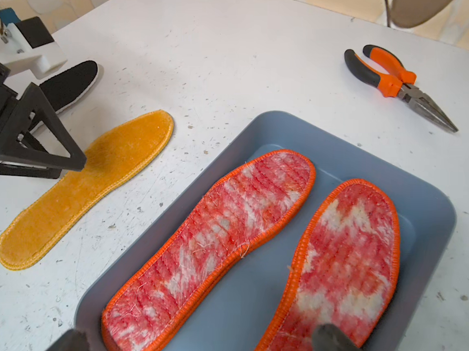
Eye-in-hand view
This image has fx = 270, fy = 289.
Input: If the orange-yellow insole at pixel column 122, row 151 were picked up and set down at the red-speckled insole at pixel column 255, row 199, which way would it have moved across the image: left or right?
Output: Right
Input: Suppose the fingers open to 1 inch. Is the red-speckled insole at pixel column 255, row 199 narrow enough to slip between them?
Output: No
